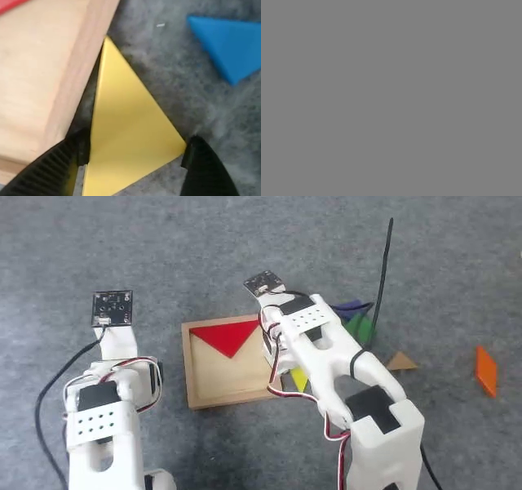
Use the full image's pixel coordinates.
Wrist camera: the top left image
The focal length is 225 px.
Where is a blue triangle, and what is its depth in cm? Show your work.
Pixel: (233, 45)
Edges: (221, 74), (225, 19)
Apparent size = √((225 − 221)² + (74 − 19)²) = 55 px
Physical size ≈ 2.3 cm
Depth = focal length × physical size ÷ apparent size = 225 × 2.3 ÷ 55 = 9.4 cm
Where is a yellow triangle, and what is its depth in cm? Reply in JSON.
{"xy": [128, 131], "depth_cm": 10.8}
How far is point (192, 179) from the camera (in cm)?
8.8
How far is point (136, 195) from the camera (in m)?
0.133
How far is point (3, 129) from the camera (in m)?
0.114
